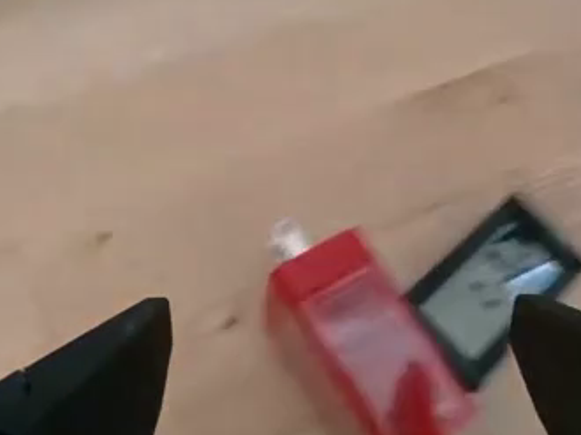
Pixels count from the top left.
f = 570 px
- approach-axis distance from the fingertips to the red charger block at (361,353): 22 mm.
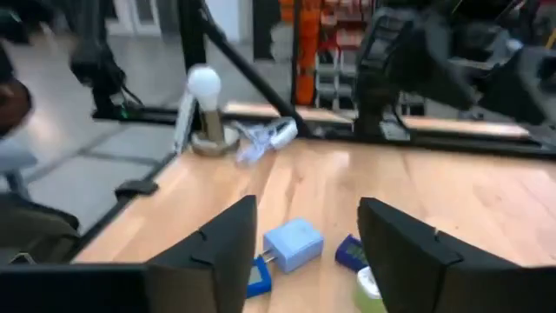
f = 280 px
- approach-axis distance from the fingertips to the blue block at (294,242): 161 mm.
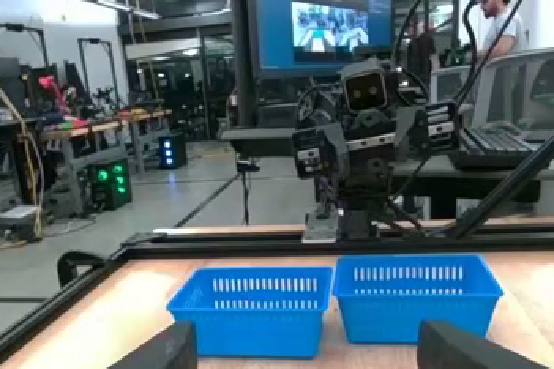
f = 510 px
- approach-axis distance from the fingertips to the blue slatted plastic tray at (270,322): 316 mm.
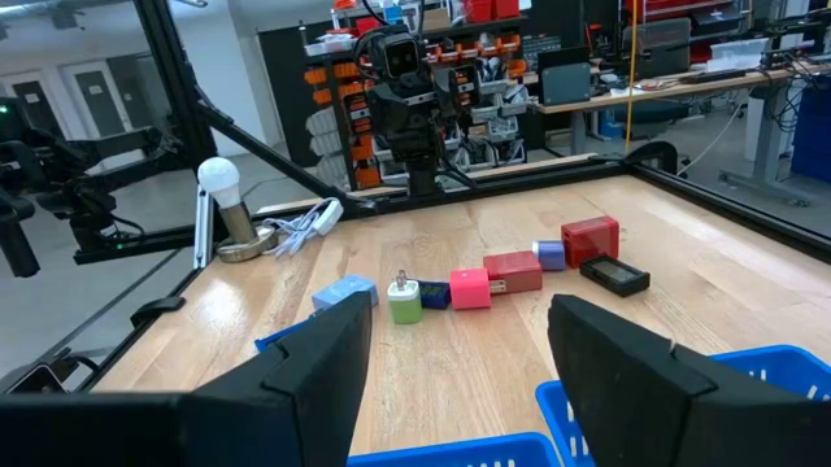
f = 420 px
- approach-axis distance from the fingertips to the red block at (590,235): 329 mm.
